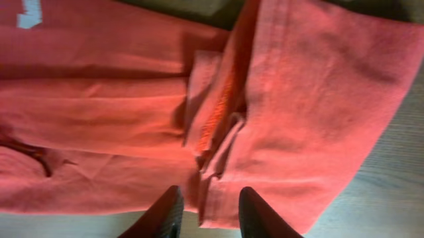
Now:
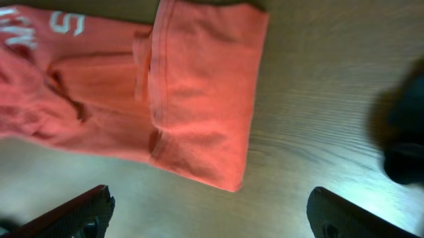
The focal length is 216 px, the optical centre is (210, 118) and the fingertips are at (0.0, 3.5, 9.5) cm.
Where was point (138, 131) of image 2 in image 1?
[168, 180]
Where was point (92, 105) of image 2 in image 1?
[71, 150]
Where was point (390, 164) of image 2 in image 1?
out of view
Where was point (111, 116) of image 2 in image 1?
[113, 163]
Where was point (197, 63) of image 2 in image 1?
[321, 110]
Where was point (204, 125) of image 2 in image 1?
[293, 180]
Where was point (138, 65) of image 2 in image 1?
[204, 101]
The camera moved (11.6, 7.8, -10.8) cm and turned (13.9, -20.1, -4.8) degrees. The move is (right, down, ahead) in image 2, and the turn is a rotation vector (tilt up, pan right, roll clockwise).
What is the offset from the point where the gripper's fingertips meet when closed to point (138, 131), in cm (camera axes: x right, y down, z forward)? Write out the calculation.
Same point in image 1: (168, 180)
Lens distortion: small
With the camera's turn undone = (168, 180) rotated by (-13.9, 20.1, 4.8) degrees = (237, 241)
Shift in y = 241 - 131 = 110 px
Pixels from centre = 241 - 118 = 123 px
Depth = (focal length · move down - pixels from centre · move ahead) / shift = (216 · 7.8 - 123 · (-10.8)) / 110 = (1684.8 - (-1328.4)) / 110 = 3013.2 / 110 = 27.4 cm
Right of the camera = (x - centre x) · depth / focal length = (138 - 210) · 27.4 / 216 = -9.1 cm
Down from the camera = (y - centre y) · depth / focal length = (131 - 118) · 27.4 / 216 = 1.6 cm
From the fingertips = (right, down, depth) - fingertips = (-9.1, 1.6, 27.4) - (0.0, 3.5, 9.5) = (-9.1, -1.9, 17.9) cm
Between the fingers? no
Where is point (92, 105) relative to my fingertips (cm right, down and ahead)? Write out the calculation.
Same point in image 1: (71, 150)
Lens distortion: small
With the camera's turn undone = (71, 150) rotated by (-13.9, 20.1, 4.8) degrees = (153, 190)
Shift in y = 190 - 105 = 85 px
Pixels from centre = 190 - 118 = 72 px
Depth = (focal length · move down - pixels from centre · move ahead) / shift = (216 · 7.8 - 72 · (-10.8)) / 85 = (1684.8 - (-777.6)) / 85 = 2462.4 / 85 = 29.0 cm
Right of the camera = (x - centre x) · depth / focal length = (92 - 210) · 29.0 / 216 = -15.8 cm
Down from the camera = (y - centre y) · depth / focal length = (105 - 118) · 29.0 / 216 = -1.7 cm
From the fingertips = (right, down, depth) - fingertips = (-15.8, -1.7, 29.0) - (0.0, 3.5, 9.5) = (-15.8, -5.2, 19.5) cm
Between the fingers? no
